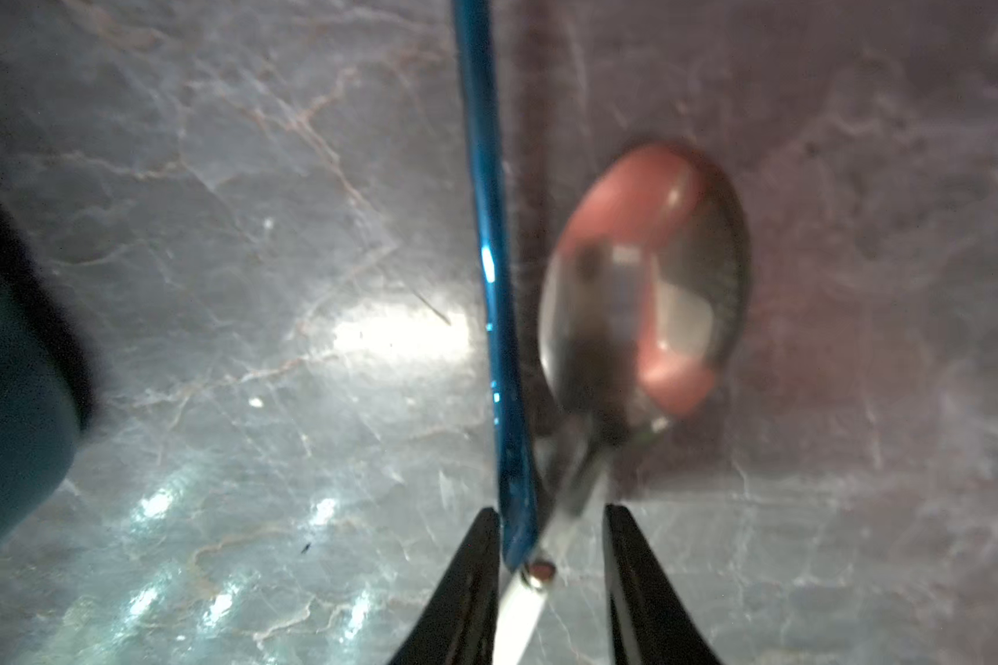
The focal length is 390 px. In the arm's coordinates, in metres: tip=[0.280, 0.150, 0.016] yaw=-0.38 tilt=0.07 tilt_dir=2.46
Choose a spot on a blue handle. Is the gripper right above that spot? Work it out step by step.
Blue handle: at (488, 239)
Going straight down, the gripper lands at: (555, 499)
Error right in the image ≈ -0.012 m
Error up in the image ≈ 0.066 m
Image right, in the arm's axes = (cos(yaw), sin(yaw)) = (cos(-0.38), sin(-0.38)) = (0.929, -0.371)
Image up, in the arm's axes = (-sin(yaw), cos(yaw)) = (0.371, 0.929)
Move = error right * image right + error up * image up = -0.012 * (0.929, -0.371) + 0.066 * (0.371, 0.929) = (0.013, 0.066) m
Goal = tip + move = (0.280, 0.150) + (0.013, 0.066) = (0.293, 0.216) m
Length of the move = sqrt(0.013^2 + 0.066^2) = 0.067 m
Lined up (within 0.02 m)? 0.067 >= 0.02, so no
